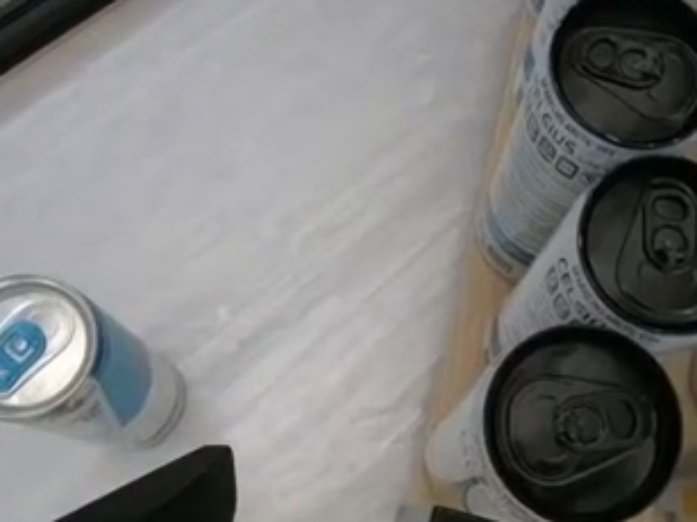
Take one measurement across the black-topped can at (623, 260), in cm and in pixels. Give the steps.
True size ≈ 5.0 cm
Edge pixels: (623, 166), (623, 334)
Apparent size = 334 - 166 = 168 px
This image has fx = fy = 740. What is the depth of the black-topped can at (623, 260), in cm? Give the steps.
Depth = focal length * true size / apparent size = 740 * 5.0 / 168 = 22.0 cm
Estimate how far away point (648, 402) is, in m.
0.20
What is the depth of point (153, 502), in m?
0.08
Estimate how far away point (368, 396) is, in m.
0.40
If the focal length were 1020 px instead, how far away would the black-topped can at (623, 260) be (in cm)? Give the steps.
Depth = focal length * true size / apparent size = 1020 * 5.0 / 168 = 30.4 cm
